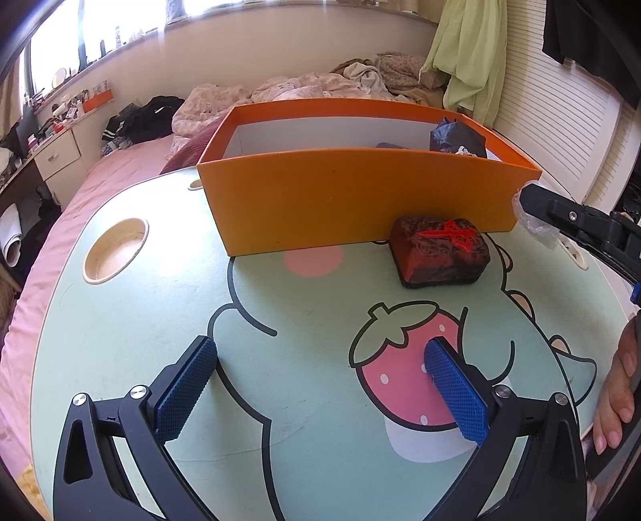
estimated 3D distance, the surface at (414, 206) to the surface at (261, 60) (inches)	50.1
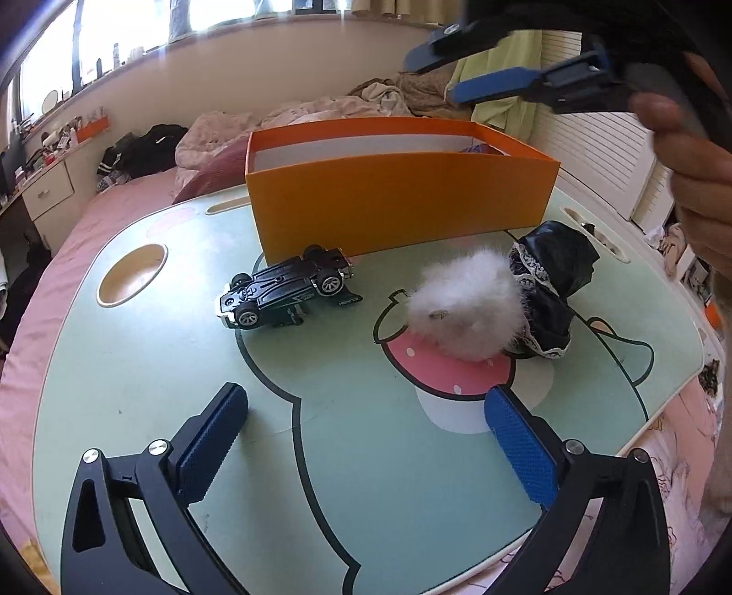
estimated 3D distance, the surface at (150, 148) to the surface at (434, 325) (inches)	51.9
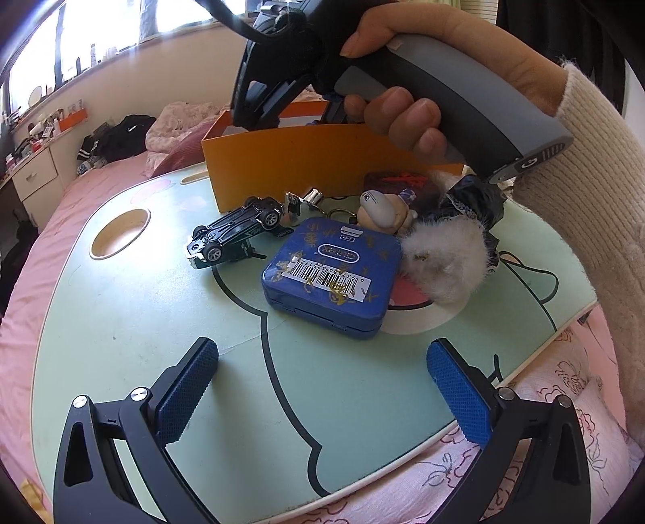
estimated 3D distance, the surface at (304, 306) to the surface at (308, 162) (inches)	4.6
